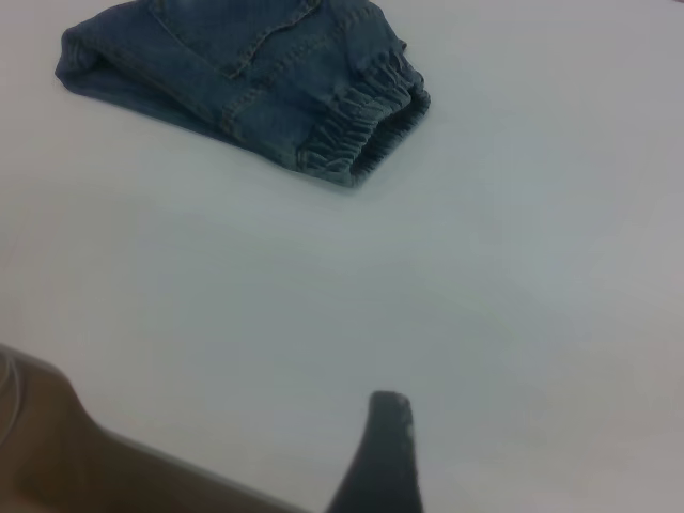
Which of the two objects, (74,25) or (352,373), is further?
(74,25)

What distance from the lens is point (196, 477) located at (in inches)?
15.59

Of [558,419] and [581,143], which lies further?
[581,143]

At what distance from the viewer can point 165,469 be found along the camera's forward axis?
0.397 metres

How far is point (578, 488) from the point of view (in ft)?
1.297

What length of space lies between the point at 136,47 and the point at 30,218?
17.3cm

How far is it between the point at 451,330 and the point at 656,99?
310 millimetres

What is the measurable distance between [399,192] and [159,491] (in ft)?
0.913

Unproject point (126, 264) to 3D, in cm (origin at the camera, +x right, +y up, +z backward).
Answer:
(-15.2, -0.1, -47.4)

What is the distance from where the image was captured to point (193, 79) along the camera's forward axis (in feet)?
1.791

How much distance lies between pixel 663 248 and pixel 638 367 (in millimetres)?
106

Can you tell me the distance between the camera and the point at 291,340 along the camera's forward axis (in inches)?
17.54

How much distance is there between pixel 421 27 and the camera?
632 millimetres

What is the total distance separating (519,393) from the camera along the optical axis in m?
0.428

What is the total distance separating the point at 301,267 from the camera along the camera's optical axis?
47.7 cm

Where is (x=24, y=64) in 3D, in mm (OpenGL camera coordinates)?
(-280, 178, -589)

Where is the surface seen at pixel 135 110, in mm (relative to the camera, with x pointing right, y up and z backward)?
(-171, 129, -556)

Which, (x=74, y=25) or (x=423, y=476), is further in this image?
(x=74, y=25)

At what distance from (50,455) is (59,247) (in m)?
0.155

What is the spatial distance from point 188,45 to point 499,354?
1.199 ft

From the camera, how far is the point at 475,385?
0.431 metres
